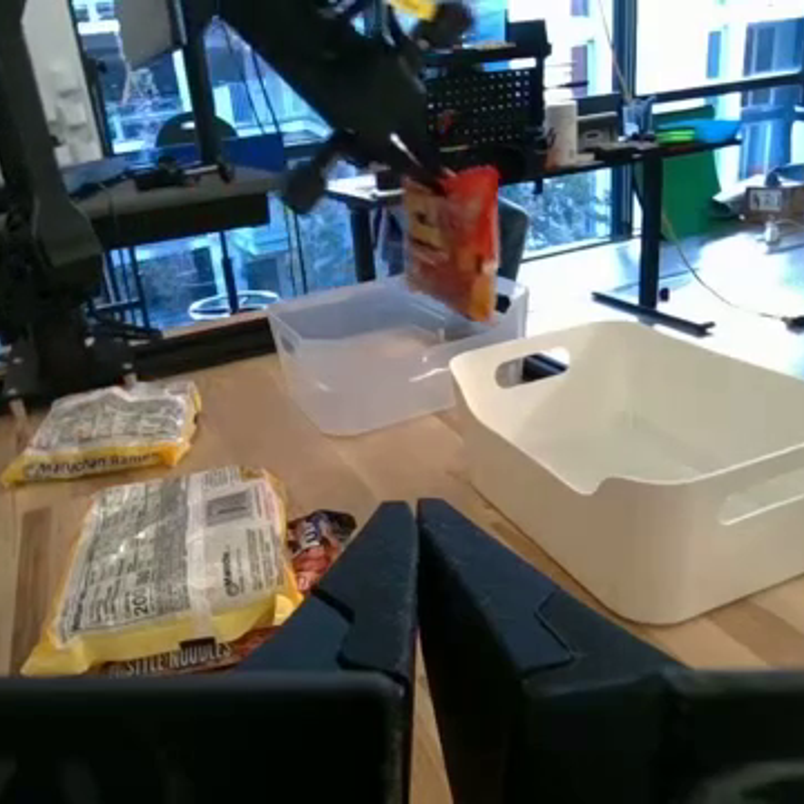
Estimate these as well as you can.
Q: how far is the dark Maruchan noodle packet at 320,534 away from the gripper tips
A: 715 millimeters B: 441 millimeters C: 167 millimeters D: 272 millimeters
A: D
